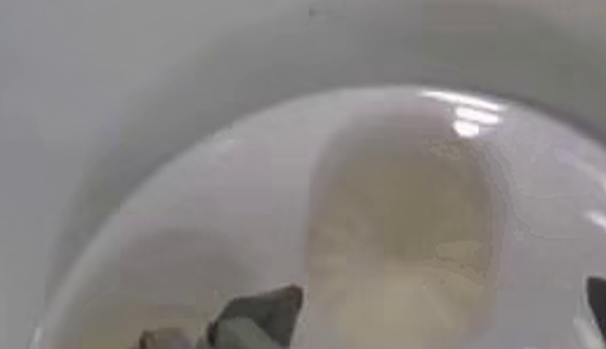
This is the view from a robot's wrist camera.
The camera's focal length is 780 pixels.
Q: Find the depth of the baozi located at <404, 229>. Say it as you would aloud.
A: Thirty-four centimetres
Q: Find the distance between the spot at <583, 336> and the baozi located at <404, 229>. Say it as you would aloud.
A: Nine centimetres
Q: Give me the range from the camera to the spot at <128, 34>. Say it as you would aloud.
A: Thirty-seven centimetres
